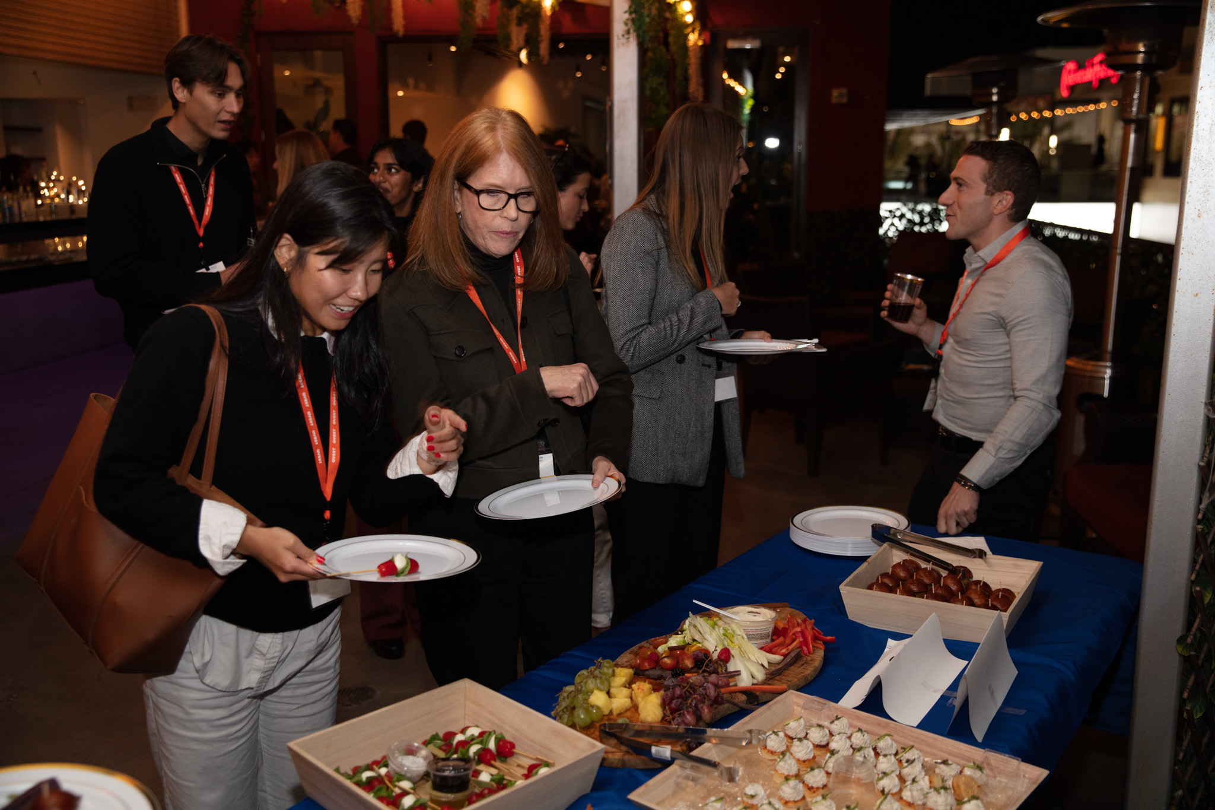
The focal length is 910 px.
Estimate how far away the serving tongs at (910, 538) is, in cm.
199.4
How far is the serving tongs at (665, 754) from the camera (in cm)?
129.1
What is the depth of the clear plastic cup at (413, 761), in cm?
118.0
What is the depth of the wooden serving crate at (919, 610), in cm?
174.5
